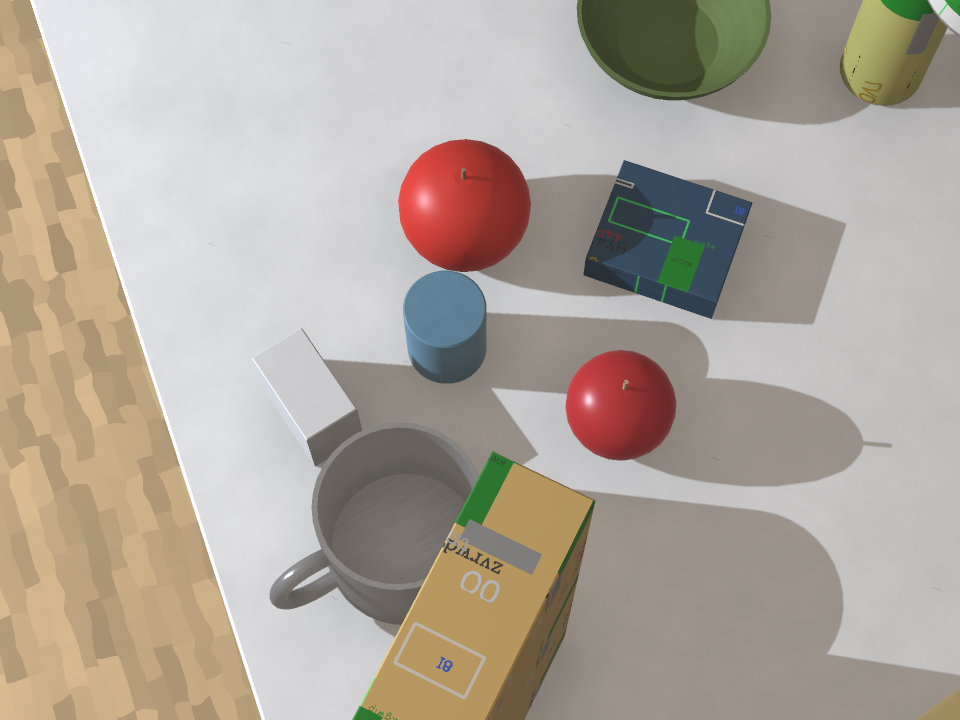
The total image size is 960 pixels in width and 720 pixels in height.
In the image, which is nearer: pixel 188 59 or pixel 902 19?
pixel 902 19

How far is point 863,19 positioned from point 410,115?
0.940 ft

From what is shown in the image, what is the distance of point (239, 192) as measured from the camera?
40.51 inches

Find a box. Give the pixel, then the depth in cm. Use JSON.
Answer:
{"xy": [667, 239], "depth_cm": 98.6}

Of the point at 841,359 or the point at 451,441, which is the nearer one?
the point at 451,441

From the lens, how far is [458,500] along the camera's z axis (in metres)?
0.953

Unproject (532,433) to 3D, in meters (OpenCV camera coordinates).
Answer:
(0.031, 0.044, 0.972)

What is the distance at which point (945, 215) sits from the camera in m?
1.021

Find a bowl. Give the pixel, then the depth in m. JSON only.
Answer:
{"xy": [674, 43], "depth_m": 1.061}

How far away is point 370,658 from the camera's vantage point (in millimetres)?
924

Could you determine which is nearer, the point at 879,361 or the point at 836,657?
the point at 836,657

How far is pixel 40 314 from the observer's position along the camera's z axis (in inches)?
69.34

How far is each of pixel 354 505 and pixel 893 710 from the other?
32.5 centimetres

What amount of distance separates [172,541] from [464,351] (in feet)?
2.676

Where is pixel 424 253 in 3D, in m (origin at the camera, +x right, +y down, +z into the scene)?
(-0.033, -0.063, 0.973)

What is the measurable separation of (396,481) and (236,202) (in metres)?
0.211

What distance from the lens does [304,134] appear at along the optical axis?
1043 mm

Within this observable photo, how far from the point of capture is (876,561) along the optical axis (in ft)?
3.095

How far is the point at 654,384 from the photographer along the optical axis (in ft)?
3.032
